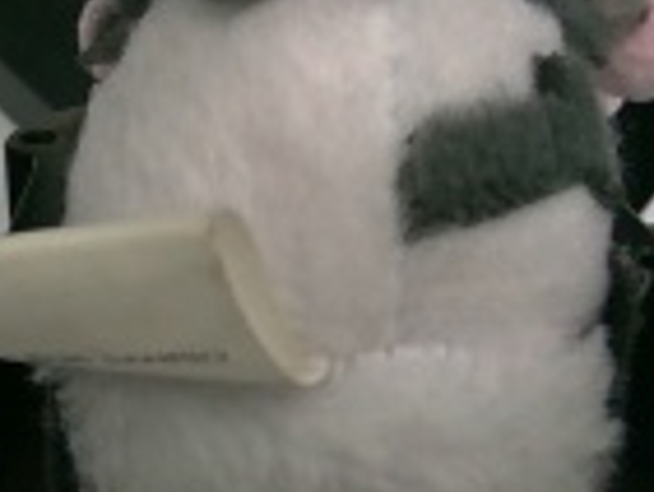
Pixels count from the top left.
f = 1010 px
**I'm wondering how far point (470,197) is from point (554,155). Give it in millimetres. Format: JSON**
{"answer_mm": 7}

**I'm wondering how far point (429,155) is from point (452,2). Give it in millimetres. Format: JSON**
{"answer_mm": 10}

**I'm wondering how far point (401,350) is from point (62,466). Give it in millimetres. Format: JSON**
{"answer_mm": 31}

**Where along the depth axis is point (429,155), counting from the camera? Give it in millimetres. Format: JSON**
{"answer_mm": 67}

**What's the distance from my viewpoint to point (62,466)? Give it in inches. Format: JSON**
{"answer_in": 3.2}

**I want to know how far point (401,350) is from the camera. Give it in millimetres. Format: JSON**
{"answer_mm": 69}

